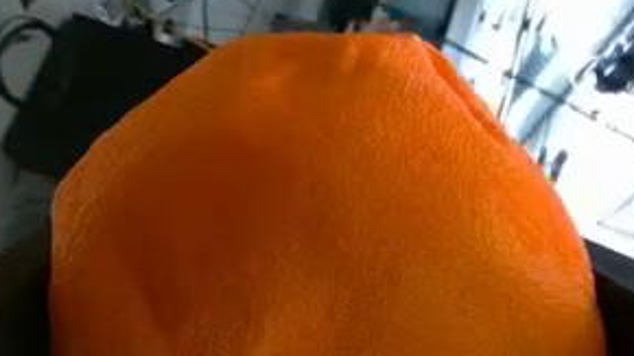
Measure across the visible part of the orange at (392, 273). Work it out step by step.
Actual size ≈ 6.4 cm
Edge pixels: (51, 273), (591, 273)
Apparent size = 591 − 51 = 540 px
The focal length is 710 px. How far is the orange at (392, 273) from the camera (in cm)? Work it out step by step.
Distance = focal length × actual size ÷ apparent size = 710 × 6.4 ÷ 540 = 8.4 cm
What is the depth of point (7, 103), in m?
2.295
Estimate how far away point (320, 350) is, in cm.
7.8
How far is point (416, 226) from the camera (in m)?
0.079
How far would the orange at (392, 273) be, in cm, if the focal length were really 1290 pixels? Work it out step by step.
Distance = focal length × actual size ÷ apparent size = 1290 × 6.4 ÷ 540 = 15.3 cm
